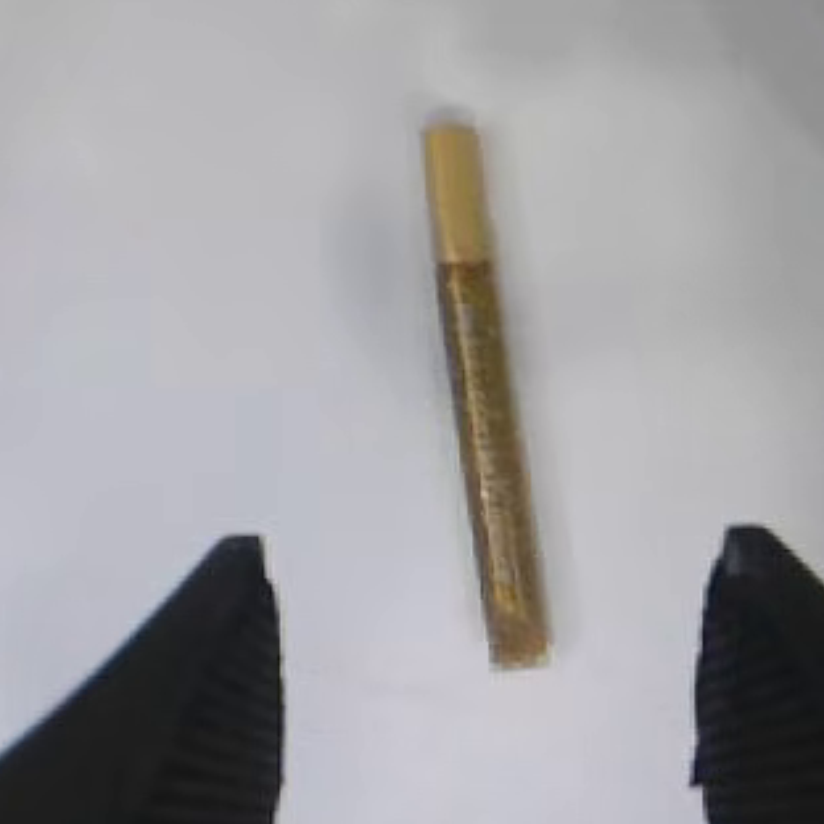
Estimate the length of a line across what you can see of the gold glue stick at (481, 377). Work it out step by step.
Actual span ≈ 12.8 cm
Opposite edges: (444, 120), (523, 666)
Apparent span = √((523 − 444)² + (666 − 120)²) = 552 px
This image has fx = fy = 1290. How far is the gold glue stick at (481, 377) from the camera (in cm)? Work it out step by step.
Depth = focal length × actual span ÷ apparent span = 1290 × 12.8 ÷ 552 = 29.9 cm
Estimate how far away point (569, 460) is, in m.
0.31
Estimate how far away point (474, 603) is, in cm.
31.0
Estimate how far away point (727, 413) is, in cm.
30.3
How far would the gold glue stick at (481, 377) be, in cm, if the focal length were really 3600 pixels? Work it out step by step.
Depth = focal length × actual span ÷ apparent span = 3600 × 12.8 ÷ 552 = 83.5 cm
